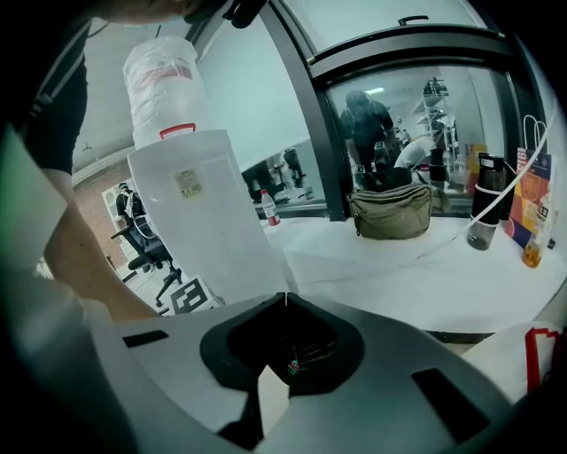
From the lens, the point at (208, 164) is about 31.3 centimetres away.
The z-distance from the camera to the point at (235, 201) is 37.9 centimetres.
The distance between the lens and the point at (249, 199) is 41.3 centimetres.
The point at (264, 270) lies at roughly 47.4 centimetres from the camera.
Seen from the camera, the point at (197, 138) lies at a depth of 27.8 centimetres.
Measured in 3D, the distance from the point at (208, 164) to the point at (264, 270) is 38.6 centimetres.
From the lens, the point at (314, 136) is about 46.2 centimetres away.
